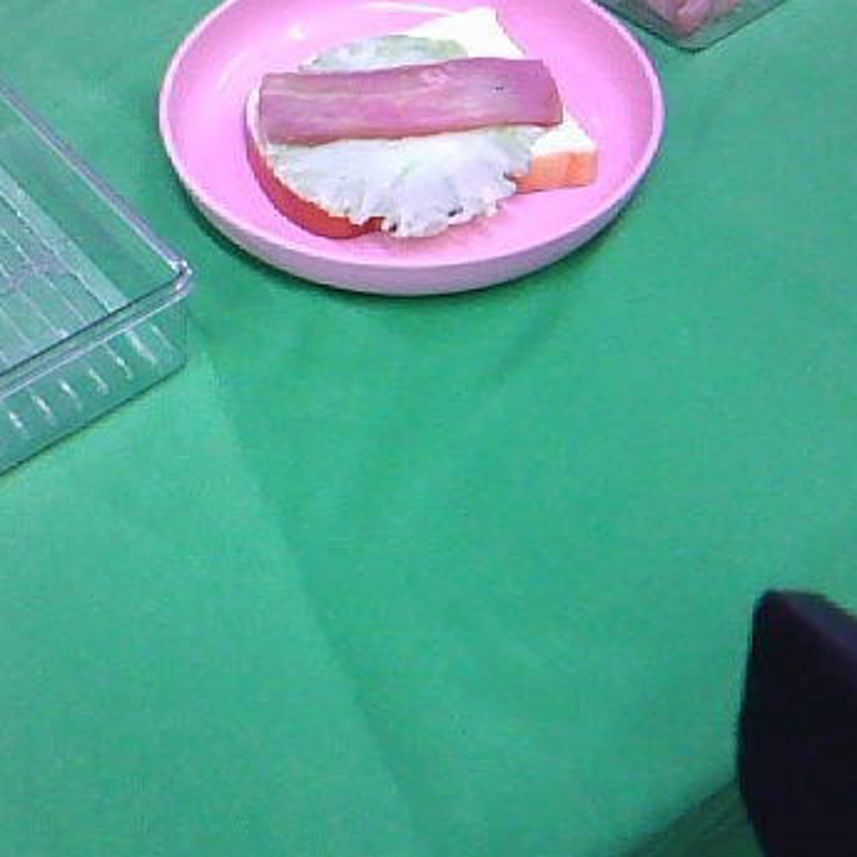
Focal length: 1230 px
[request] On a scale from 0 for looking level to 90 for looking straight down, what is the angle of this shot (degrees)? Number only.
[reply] 53
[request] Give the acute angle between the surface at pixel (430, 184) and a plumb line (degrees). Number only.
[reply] 75
